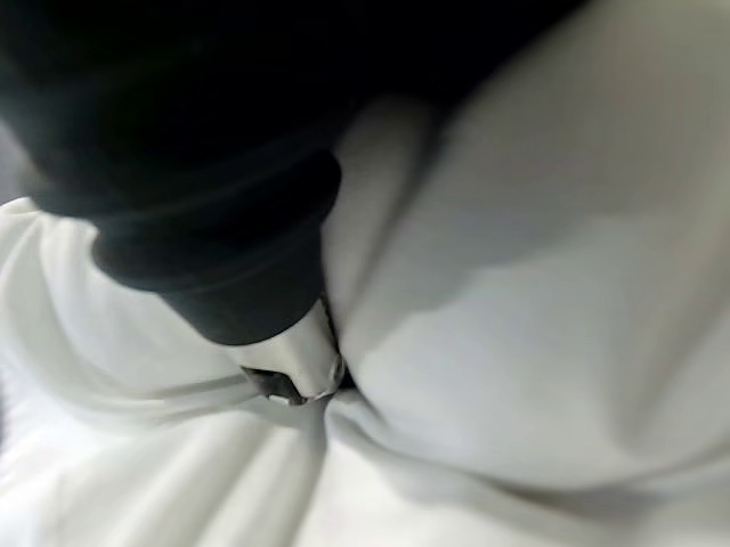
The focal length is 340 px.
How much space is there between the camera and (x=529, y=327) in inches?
2.47

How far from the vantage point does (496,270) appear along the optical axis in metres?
0.062

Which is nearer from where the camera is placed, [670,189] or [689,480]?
[670,189]

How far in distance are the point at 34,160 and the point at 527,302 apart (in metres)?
0.075

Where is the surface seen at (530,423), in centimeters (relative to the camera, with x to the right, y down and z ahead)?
(3.5, 2.7, 6.9)

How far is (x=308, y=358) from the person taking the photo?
78 mm

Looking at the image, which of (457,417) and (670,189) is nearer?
(670,189)

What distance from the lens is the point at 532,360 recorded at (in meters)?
0.065

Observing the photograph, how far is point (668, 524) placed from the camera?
0.280 feet

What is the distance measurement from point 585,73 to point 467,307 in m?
0.040

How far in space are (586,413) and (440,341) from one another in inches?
1.17

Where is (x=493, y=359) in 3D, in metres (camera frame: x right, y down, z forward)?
(0.026, 0.014, 0.067)

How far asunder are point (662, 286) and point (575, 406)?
0.085ft

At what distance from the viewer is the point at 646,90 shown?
1.90 inches

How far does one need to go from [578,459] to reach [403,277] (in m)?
0.053

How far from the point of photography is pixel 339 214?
0.063 meters

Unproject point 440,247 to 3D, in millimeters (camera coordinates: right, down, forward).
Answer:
(15, -7, 63)

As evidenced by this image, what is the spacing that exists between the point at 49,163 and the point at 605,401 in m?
0.093

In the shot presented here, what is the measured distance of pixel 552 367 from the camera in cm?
6.4

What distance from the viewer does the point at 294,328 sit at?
0.073 m

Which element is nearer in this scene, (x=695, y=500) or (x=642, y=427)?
(x=642, y=427)
